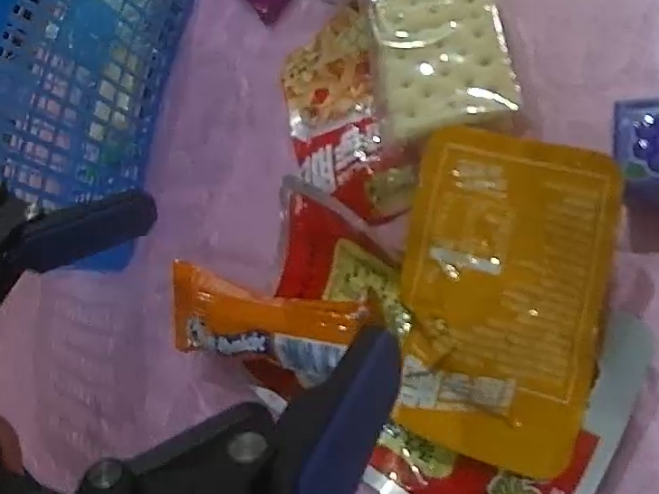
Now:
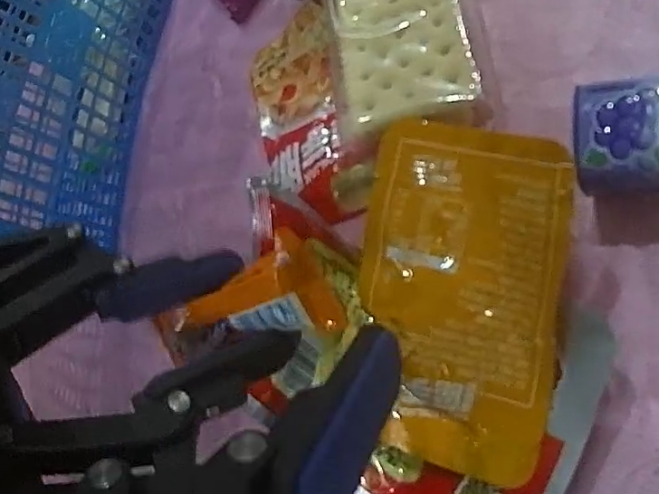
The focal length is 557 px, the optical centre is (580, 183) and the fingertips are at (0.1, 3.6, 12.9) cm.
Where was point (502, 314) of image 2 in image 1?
[543, 314]
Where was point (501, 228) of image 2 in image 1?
[545, 233]
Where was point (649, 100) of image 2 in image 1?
out of view
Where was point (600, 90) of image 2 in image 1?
[639, 106]
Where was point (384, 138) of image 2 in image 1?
[428, 144]
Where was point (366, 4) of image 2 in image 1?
[406, 13]
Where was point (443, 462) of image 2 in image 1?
[478, 456]
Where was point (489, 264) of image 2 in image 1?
[532, 266]
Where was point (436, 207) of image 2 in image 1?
[481, 211]
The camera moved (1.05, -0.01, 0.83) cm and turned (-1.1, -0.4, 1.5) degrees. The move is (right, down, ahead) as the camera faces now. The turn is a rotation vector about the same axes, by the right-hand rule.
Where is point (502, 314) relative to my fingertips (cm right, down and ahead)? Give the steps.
In image 1: (543, 314)
Lens distortion: small
Corrected for the turn = (543, 314) rotated by (1.1, 0.4, -1.5) degrees = (550, 304)
Disparity in x = 550 - 502 = 48 px
Pixels from centre = 550 - 580 = -30 px
Depth = (focal length · move right - pixels from centre · move ahead) / disparity = (557 · 1.05 - (-30) · 0.83) / 48 = (584.85 - (-24.9)) / 48 = 609.75 / 48 = 12.7 cm
Right of the camera = (x - centre x) · depth / focal length = (502 - 580) · 12.7 / 557 = -1.8 cm
Down from the camera = (y - centre y) · depth / focal length = (314 - 183) · 12.7 / 557 = 3.0 cm
Offset = (right, down, depth) - fingertips = (-1.8, 3.0, 12.7) - (0.1, 3.6, 12.9) = (-1.9, -0.6, -0.2) cm
Is that point where the fingertips would close? yes
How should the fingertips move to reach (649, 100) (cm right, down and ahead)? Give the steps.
In image 1: out of view, so can't triangulate
Depth ≈ 13.0 cm
Right of the camera = (x - centre x) · depth / focal length = (649 - 580) · 13.0 / 557 = 1.6 cm
Down from the camera = (y - centre y) · depth / focal length = (100 - 183) · 13.0 / 557 = -1.9 cm
Offset = (right, down, depth) - fingertips = (1.6, -1.9, 13.0) - (0.1, 3.6, 12.9) = (1.5, -5.5, 0.1) cm
Is that point where the fingertips would close? no
